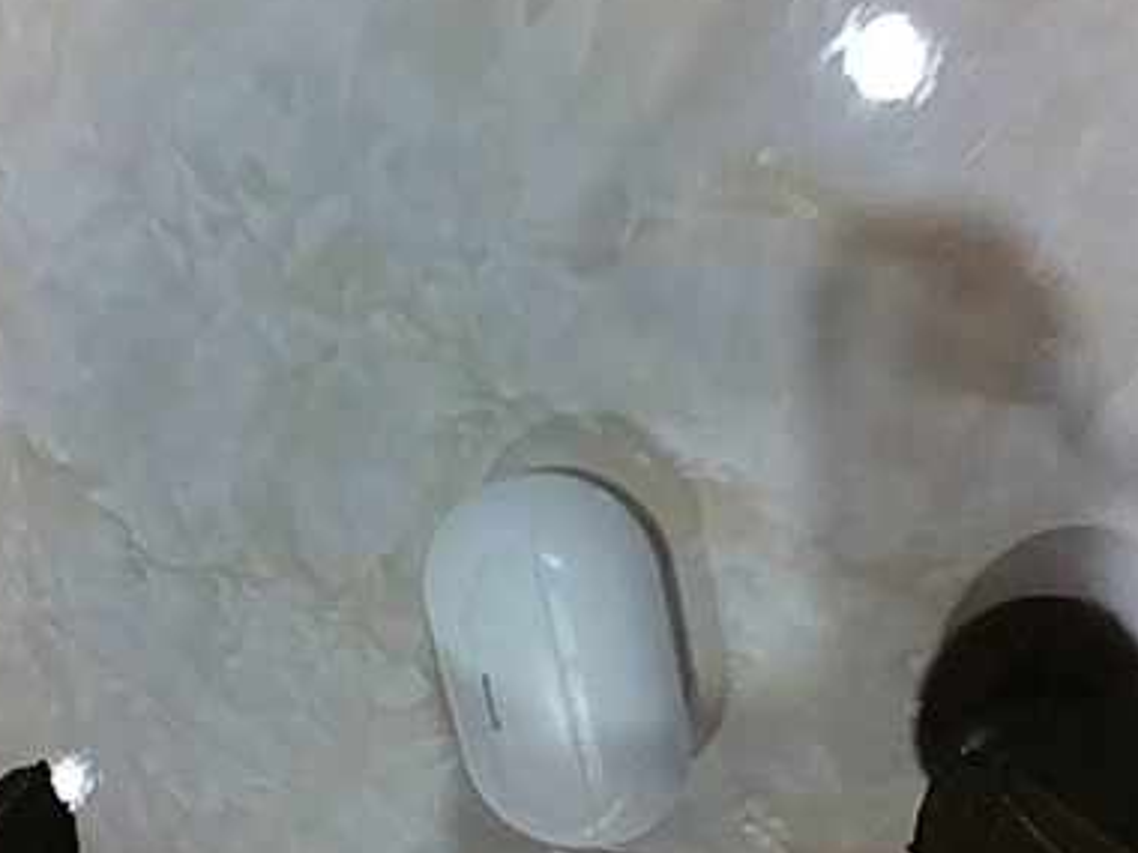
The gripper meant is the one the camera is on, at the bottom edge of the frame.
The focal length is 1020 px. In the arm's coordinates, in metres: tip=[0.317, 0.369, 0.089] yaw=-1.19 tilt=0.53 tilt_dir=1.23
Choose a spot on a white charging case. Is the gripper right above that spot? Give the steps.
White charging case: pixel (546, 597)
Going straight down, the gripper lands at: (687, 581)
Offset right in the image ≈ -0.019 m
Offset up in the image ≈ 0.002 m
Image right, in the arm's axes = (cos(yaw), sin(yaw)) = (cos(-1.19), sin(-1.19)) = (0.372, -0.928)
Image up, in the arm's axes = (-sin(yaw), cos(yaw)) = (0.928, 0.372)
Move = offset right × image right + offset up × image up = -0.019 × (0.372, -0.928) + 0.002 × (0.928, 0.372) = (-0.005, 0.018) m
Target = tip + move = (0.317, 0.369) + (-0.005, 0.018) = (0.312, 0.387) m
Length of the move = √((-0.005)² + 0.018²) = 0.019 m
Lined up (within 0.02 m)? 0.019 < 0.02, so yes
